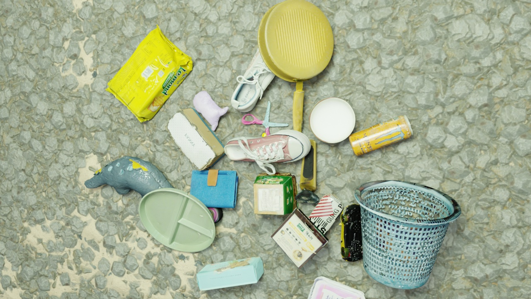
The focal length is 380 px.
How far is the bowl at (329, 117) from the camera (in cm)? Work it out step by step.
Endpoints: (309, 120), (355, 120)
True span ≈ 11.7 cm
Span in pixels = 355 - 309 = 46 px
Distance from the camera = focal length × true span / span in pixels = 380 × 11.7 / 46 = 96.7 cm
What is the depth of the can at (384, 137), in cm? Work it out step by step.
Endpoints: (351, 146), (410, 124)
True span ≈ 15.6 cm
Span in pixels = √((410 - 351)² + (146 - 124)²) = 63 px
Distance from the camera = focal length × true span / span in pixels = 380 × 15.6 / 63 = 94.1 cm
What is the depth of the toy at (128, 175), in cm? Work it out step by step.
Endpoints: (87, 180), (173, 187)
True span ≈ 25.1 cm
Span in pixels = √((173 - 87)² + (187 - 180)²) = 86 px
Distance from the camera = focal length × true span / span in pixels = 380 × 25.1 / 86 = 110.9 cm
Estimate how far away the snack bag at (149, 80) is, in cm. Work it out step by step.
Endpoints: (175, 45), (125, 105)
True span ≈ 22.3 cm
Span in pixels = √((175 - 125)² + (105 - 45)²) = 78 px
Distance from the camera = focal length × true span / span in pixels = 380 × 22.3 / 78 = 108.6 cm
